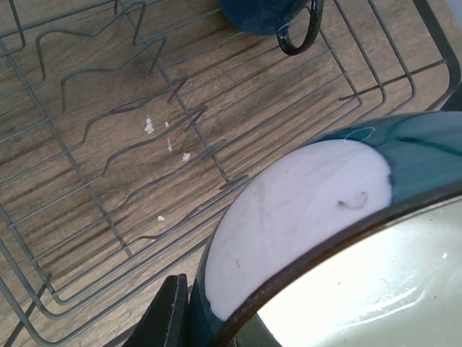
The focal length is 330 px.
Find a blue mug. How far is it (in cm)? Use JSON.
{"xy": [260, 1], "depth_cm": 28.9}
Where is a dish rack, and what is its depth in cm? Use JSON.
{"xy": [103, 115], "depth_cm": 29.3}
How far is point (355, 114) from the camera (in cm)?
39.4
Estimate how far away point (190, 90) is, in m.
0.33
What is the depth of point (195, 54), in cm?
33.3
